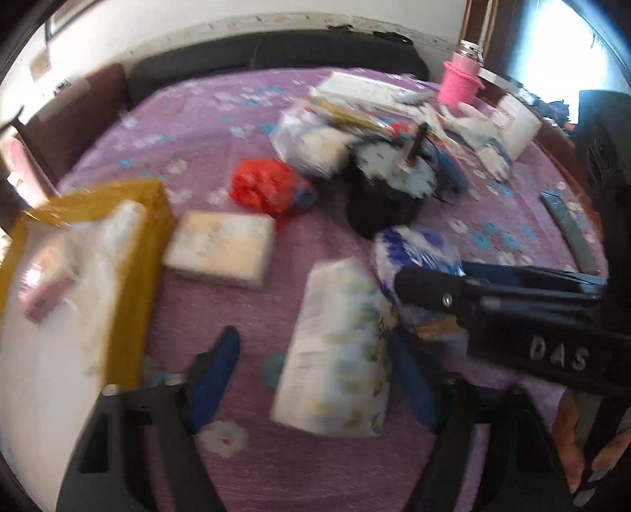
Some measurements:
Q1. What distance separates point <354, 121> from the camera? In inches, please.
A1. Around 7.4 inches.

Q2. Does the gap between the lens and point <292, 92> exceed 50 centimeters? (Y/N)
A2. N

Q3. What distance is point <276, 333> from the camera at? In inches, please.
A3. Its depth is about 5.3 inches.

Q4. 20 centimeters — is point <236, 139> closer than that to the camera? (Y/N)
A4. N

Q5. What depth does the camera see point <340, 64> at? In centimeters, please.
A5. 100.5 centimeters, roughly.

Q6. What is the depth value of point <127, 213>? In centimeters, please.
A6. Approximately 12.4 centimeters.

